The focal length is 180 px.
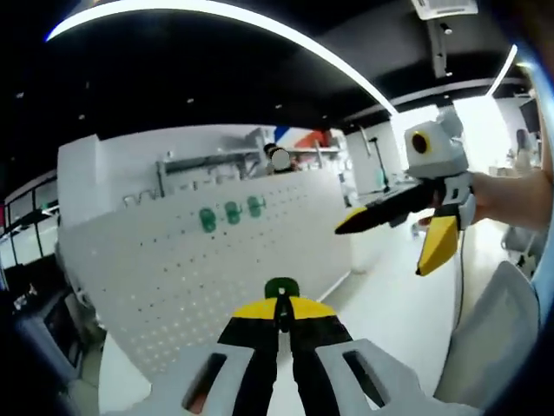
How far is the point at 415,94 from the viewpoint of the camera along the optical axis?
2934 millimetres

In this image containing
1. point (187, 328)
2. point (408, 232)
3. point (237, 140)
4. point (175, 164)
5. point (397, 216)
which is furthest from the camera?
point (237, 140)

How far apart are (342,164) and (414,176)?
4698 mm

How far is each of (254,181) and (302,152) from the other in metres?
3.450

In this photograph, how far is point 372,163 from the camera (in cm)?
437.1

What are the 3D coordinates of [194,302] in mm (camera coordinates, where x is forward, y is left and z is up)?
(278, 151, -170)

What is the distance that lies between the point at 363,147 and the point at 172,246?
5285 mm

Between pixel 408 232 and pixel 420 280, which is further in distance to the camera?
pixel 408 232

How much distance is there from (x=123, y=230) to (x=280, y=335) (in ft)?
1.329

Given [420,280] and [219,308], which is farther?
[420,280]

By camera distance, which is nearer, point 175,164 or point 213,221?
point 213,221

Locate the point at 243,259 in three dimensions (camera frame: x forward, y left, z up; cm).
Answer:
(35.2, 6.6, -10.1)

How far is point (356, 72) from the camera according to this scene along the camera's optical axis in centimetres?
200.9

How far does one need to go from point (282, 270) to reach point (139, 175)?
265.4 cm

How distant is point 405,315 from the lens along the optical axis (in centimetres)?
29.3

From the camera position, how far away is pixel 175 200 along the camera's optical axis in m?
0.281

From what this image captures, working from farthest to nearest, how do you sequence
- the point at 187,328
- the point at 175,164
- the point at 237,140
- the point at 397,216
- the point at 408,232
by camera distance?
the point at 237,140 > the point at 175,164 > the point at 408,232 > the point at 187,328 > the point at 397,216

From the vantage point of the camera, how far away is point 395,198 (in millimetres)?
185

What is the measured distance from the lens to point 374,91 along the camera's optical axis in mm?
2650

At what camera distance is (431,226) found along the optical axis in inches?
4.64

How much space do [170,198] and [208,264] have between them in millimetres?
134

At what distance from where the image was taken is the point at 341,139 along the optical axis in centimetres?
469.7

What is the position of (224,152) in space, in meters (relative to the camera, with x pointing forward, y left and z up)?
(2.459, 0.743, 0.786)
